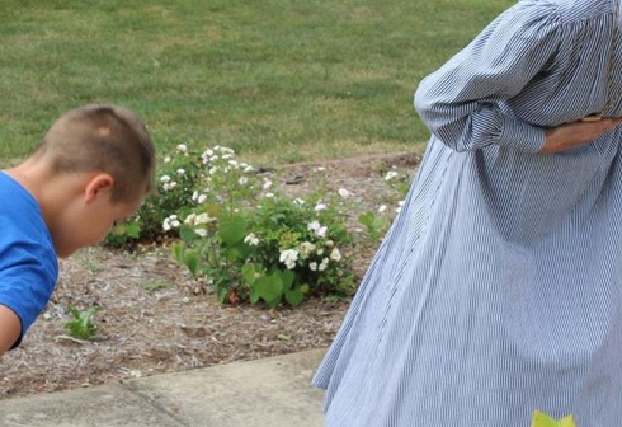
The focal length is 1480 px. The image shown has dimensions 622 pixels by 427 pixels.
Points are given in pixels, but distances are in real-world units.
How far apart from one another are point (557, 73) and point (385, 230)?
9.42 ft

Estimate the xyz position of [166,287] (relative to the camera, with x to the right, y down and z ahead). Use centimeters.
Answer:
(-53, 27, 544)

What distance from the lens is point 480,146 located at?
10.5 ft

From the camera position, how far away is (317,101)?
911cm

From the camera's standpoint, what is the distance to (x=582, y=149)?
3.31 metres

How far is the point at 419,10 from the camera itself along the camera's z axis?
12.6m

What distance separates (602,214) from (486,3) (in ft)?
32.5

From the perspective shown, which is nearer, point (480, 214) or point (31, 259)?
point (31, 259)

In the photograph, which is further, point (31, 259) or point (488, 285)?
point (488, 285)

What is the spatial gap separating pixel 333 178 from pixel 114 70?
3.49m

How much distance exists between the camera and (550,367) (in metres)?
3.24

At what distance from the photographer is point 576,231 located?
3354 mm

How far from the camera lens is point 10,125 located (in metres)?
8.23

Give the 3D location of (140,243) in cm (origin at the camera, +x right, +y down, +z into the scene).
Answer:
(-69, 12, 596)

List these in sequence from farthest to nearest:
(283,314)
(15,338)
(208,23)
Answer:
1. (208,23)
2. (283,314)
3. (15,338)

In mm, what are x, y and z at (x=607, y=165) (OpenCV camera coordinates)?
(674, -108, 3389)

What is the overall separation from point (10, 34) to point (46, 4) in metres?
1.17

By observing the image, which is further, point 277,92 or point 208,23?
point 208,23

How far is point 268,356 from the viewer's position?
192 inches

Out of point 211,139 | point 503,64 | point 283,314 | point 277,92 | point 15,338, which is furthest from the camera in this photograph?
point 277,92

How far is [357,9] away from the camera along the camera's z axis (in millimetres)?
12559

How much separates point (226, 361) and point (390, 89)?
4911mm

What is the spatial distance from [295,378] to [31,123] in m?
4.04
